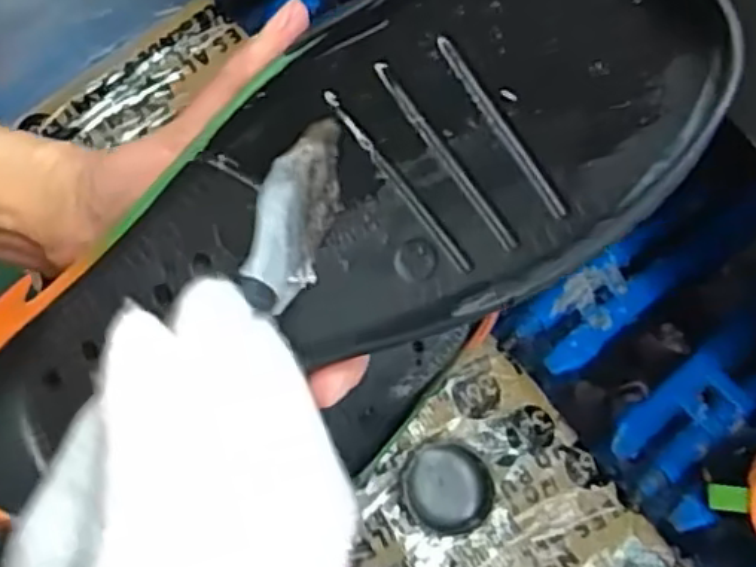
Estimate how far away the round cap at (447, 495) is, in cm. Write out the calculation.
Edge pixels: (399, 490), (495, 491)
True size ≈ 6.5 cm
Size in the image = √((495 − 399)² + (491 − 490)²) = 96 px
Focal length ≈ 840 px
Depth = focal length × true size / size in the image = 840 × 6.5 / 96 = 56.9 cm
